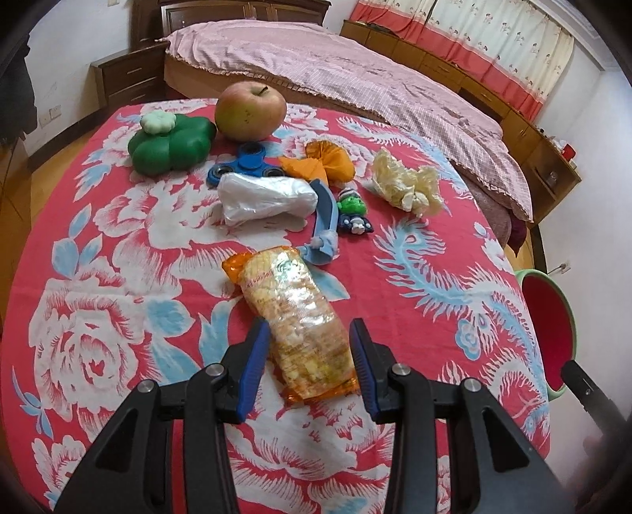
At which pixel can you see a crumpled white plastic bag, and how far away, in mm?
(264, 197), 164 mm

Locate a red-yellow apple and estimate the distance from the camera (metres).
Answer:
[251, 111], 0.187 metres

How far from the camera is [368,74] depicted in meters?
0.853

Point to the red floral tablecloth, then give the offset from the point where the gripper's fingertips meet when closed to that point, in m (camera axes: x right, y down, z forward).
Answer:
[118,277], offset (-0.136, -0.024, -0.001)

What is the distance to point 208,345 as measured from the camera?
12.8 centimetres

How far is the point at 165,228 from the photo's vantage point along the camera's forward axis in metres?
0.159

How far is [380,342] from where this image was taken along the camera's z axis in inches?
6.08

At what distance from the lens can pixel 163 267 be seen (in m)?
0.144

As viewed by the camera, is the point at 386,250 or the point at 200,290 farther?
the point at 386,250

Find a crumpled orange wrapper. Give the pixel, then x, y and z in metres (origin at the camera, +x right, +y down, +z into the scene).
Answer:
(324, 158), at (0.011, -0.097, 0.216)

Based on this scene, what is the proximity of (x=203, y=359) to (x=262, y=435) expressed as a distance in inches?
2.19

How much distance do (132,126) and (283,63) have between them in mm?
755

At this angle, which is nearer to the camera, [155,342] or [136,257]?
[155,342]

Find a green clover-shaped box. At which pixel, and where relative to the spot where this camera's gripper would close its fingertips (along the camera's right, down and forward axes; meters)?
(172,147), offset (-0.125, -0.137, 0.043)

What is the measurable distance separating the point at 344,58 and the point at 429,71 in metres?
1.795

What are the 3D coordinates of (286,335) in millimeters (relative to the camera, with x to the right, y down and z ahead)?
(-14, 39, 124)

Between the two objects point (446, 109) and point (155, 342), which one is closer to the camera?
point (155, 342)

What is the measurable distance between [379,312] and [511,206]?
2.236ft

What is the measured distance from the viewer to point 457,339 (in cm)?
16.9

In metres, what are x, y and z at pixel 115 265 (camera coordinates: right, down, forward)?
(-0.143, 0.003, 0.132)

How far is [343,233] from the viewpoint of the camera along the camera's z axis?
0.643ft

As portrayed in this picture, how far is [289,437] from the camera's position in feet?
0.363

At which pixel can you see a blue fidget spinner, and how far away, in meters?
[248,160], 0.202 meters
